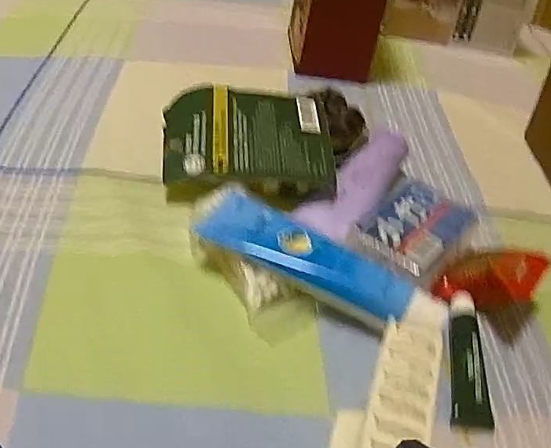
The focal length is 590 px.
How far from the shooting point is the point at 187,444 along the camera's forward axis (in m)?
0.248

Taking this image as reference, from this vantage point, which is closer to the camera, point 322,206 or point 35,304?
point 35,304

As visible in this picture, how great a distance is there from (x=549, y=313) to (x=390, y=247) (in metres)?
0.125

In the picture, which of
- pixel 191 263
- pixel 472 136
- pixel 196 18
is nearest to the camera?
pixel 191 263

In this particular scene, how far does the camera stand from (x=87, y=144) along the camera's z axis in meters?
0.408

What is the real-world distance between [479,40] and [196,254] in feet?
1.624

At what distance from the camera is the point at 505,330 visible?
1.098ft

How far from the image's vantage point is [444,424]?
27.7 centimetres

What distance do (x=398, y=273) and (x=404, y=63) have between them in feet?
1.110

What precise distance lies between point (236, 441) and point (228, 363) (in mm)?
44

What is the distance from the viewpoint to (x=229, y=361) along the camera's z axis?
287mm

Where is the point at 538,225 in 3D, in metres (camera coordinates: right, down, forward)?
(0.204, -0.004, 0.423)

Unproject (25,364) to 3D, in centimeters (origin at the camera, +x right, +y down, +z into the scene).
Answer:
(-12.3, 6.8, 26.5)

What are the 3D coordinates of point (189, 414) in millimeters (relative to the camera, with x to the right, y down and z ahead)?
(-39, 88, 261)

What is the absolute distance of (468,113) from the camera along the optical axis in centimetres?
53.5

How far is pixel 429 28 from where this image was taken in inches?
25.15

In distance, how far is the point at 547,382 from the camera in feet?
1.012

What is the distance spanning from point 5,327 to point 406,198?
0.819ft

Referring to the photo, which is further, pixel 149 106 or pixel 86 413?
pixel 149 106

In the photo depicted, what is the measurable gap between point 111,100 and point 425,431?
35.4 centimetres

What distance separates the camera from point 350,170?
39.7 centimetres

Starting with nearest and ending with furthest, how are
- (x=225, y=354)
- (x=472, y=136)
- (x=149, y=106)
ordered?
(x=225, y=354)
(x=149, y=106)
(x=472, y=136)

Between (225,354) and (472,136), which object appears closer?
(225,354)
